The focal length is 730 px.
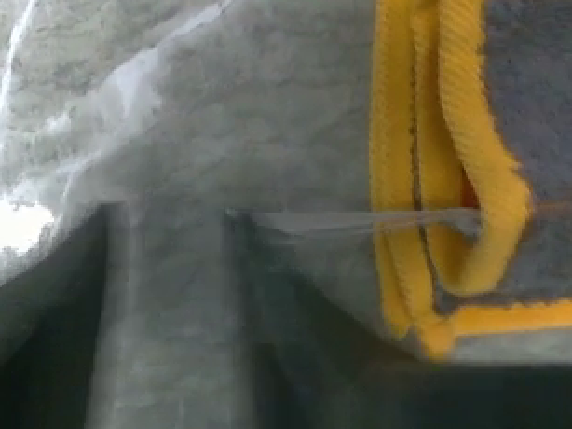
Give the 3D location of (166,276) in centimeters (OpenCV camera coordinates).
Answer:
(-2.8, 1.4, 17.1)

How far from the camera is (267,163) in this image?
168 millimetres

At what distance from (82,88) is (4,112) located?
18mm

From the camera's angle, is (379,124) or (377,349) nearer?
(377,349)

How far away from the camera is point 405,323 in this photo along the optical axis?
0.583ft

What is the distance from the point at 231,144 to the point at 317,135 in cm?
2.0

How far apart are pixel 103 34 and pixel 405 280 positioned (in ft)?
0.287

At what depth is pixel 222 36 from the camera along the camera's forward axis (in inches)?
6.22

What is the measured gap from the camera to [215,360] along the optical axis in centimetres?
17.9

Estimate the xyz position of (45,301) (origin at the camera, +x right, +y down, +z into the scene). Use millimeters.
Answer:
(-31, 11, 93)

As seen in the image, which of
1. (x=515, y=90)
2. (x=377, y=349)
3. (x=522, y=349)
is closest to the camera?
(x=377, y=349)

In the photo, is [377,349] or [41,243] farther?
[41,243]

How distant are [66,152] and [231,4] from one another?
0.162 ft

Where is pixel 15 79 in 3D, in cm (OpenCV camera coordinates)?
(-5.9, -2.9, 15.3)

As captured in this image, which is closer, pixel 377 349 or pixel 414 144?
pixel 377 349

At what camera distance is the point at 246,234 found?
0.129 m

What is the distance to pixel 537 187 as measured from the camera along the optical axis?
0.461 ft

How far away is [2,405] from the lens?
0.210 feet

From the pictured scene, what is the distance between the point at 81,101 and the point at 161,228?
1.35 inches

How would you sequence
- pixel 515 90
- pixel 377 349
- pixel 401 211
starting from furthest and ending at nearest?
1. pixel 401 211
2. pixel 515 90
3. pixel 377 349

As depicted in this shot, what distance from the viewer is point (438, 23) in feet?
0.470

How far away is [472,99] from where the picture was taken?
0.146 meters
